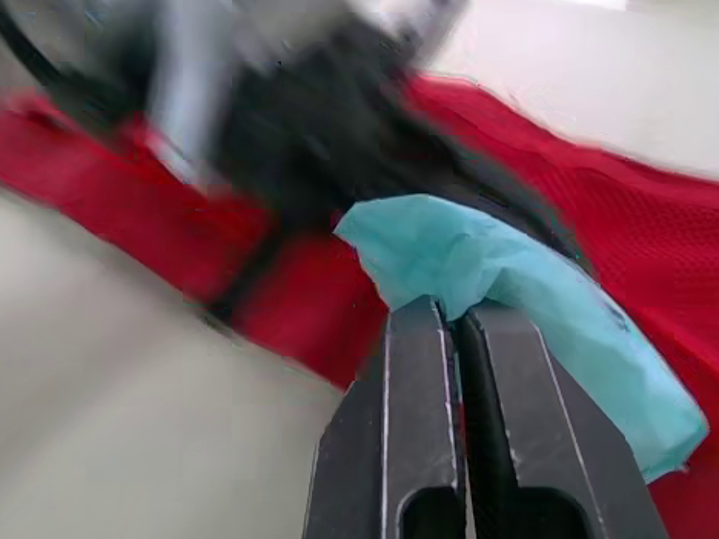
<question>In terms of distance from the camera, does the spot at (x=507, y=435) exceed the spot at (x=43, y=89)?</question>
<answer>No.</answer>
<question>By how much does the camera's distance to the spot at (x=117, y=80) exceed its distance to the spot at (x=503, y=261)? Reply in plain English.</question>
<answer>With the spot at (x=503, y=261) set to zero depth, the spot at (x=117, y=80) sits at 3.1 in.</answer>
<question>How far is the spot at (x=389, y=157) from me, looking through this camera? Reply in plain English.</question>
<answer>The estimated depth of the spot at (x=389, y=157) from the camera is 6.9 in.</answer>
